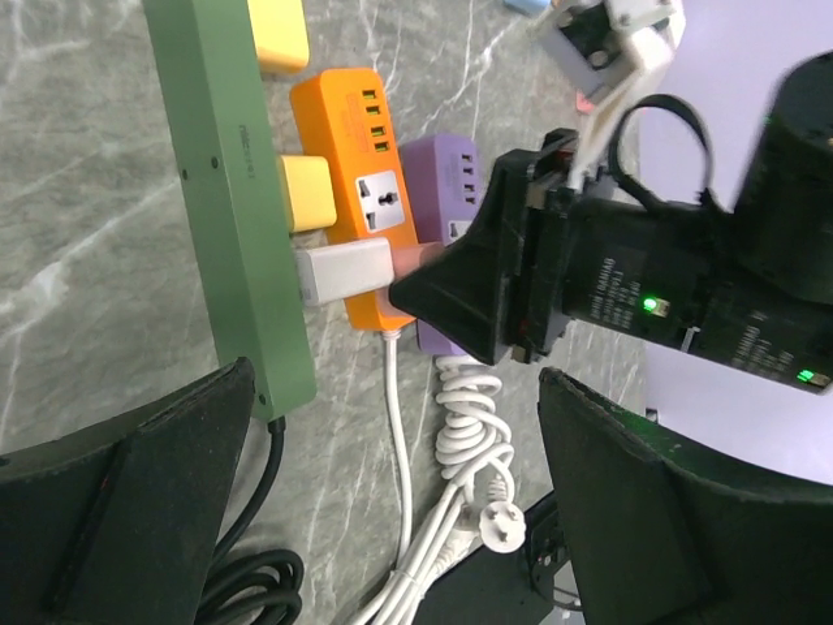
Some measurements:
Prompt: which side of the image does the yellow adapter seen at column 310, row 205 need to move toward to line up with the gripper?
Response: right

Prompt: Does a leftward translation of the gripper move it away from the green power strip? Answer yes or no.
Response: No

Prompt: I need the image direction: is the green power strip up or down from the yellow adapter in this shot?
Response: up

